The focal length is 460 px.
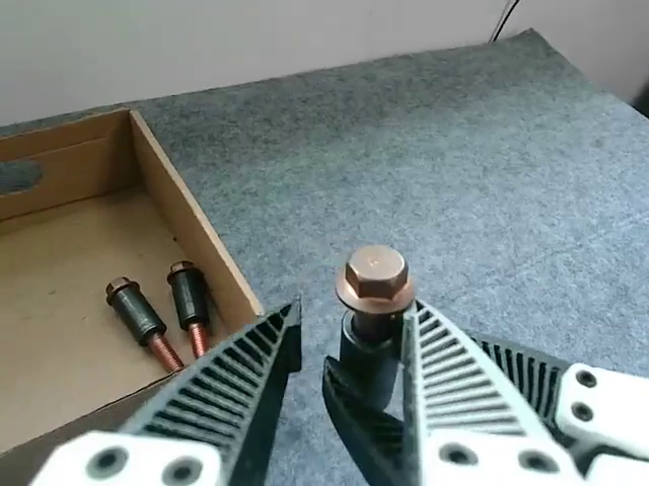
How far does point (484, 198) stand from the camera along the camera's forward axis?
40.4 cm

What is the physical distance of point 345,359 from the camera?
13.9cm

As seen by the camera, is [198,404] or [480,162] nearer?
[198,404]

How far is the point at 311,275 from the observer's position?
0.33 m

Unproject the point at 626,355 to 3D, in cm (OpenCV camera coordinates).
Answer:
(21.0, 7.9, 31.9)

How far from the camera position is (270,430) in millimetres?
101

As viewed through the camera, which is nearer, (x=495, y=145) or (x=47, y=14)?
(x=47, y=14)

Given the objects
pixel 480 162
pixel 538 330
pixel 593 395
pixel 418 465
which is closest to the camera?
pixel 418 465

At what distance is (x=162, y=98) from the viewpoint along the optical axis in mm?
423

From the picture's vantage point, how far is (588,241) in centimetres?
38.8

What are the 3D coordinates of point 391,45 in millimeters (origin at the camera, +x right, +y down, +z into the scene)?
(77, -224, 519)

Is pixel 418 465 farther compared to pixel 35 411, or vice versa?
pixel 35 411

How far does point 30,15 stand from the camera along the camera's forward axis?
32.5 cm

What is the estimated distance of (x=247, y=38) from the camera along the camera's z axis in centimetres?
42.6

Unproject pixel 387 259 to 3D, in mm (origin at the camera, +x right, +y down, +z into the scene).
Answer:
(17, 5, 123)

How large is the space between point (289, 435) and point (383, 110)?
0.33m

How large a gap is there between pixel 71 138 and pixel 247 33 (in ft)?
0.66

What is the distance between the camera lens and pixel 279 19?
427 millimetres

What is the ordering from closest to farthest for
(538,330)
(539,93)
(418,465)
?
(418,465)
(538,330)
(539,93)

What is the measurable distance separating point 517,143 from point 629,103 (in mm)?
697

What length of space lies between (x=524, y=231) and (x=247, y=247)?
23.0cm

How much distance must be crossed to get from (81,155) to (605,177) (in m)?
0.46

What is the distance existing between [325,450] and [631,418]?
0.17 m
